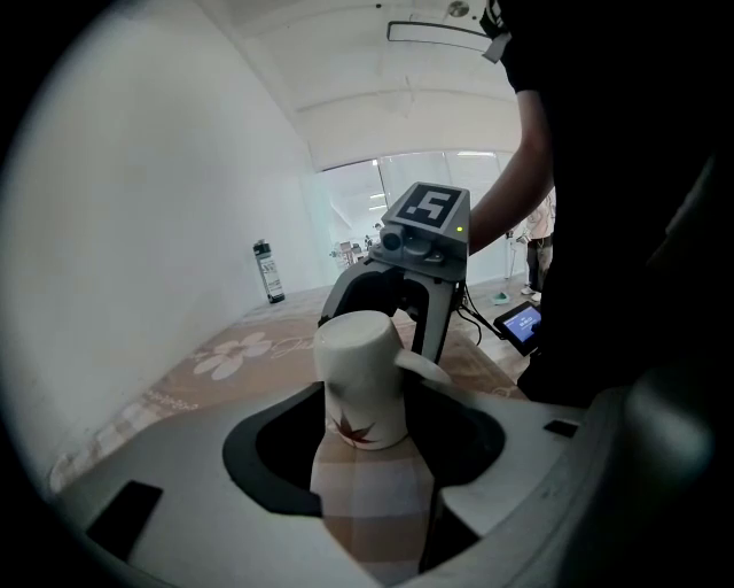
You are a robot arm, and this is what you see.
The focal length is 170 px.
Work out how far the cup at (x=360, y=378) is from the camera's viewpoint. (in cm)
9.4 cm
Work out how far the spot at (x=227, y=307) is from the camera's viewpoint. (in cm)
49.9 cm
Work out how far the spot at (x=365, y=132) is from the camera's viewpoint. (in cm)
188.4 cm
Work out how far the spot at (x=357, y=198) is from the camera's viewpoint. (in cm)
249.2 cm
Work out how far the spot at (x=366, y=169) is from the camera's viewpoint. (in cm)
229.2 cm
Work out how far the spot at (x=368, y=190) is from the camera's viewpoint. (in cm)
244.7 cm
